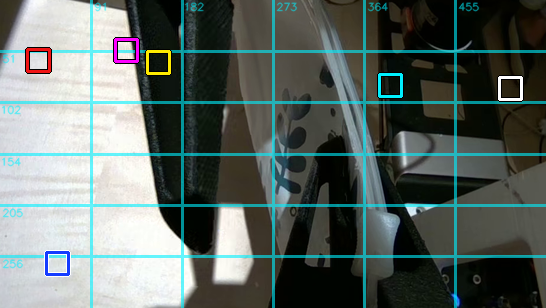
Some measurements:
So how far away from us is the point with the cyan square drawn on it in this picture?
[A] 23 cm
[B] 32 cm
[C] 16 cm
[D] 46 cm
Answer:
[D] 46 cm
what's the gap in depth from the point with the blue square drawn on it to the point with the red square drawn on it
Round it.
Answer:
5 cm
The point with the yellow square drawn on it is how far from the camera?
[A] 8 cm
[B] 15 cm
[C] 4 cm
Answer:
[A] 8 cm
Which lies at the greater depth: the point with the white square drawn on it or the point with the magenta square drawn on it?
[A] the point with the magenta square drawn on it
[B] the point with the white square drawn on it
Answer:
[B] the point with the white square drawn on it
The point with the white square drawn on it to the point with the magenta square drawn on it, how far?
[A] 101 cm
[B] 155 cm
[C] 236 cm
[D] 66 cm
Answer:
[B] 155 cm
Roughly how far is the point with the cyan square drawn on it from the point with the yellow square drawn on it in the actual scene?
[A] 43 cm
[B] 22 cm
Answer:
[A] 43 cm
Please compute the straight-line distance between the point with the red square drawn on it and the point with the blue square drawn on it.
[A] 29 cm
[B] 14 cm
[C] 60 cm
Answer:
[B] 14 cm
